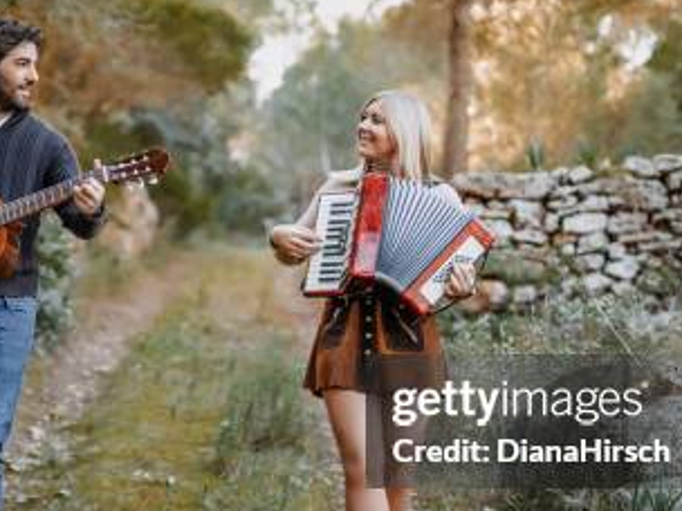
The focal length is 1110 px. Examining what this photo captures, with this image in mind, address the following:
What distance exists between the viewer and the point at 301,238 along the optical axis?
4.33 metres

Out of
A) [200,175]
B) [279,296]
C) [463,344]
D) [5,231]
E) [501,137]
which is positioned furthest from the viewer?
[200,175]

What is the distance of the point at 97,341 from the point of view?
11571 mm

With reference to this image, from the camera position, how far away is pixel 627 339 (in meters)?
7.05

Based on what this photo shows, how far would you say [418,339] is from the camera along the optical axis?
444 centimetres

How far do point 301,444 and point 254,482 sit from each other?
939mm

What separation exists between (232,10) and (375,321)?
21123 millimetres

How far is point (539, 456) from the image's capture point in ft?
19.6

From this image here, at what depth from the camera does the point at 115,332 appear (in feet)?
40.4

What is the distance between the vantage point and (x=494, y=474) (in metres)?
6.25

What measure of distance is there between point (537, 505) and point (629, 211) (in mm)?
6474

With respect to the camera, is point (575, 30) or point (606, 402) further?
point (575, 30)

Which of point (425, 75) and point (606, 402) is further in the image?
point (425, 75)

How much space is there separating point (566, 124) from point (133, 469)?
1391 centimetres

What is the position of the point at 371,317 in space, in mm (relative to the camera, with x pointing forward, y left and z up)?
(4400, -117, -244)

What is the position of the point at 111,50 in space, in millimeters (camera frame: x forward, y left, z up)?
(13836, 2905, 2596)

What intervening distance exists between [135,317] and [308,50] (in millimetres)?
34920

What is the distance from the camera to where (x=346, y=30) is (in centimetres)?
4877

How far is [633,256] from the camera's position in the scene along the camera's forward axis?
11448 mm

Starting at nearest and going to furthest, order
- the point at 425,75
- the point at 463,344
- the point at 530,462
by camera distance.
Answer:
the point at 530,462
the point at 463,344
the point at 425,75

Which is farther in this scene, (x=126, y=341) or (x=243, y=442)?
(x=126, y=341)

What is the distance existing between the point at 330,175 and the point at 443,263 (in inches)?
23.8

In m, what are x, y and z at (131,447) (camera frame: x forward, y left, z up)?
(7.30, 1.40, -1.28)
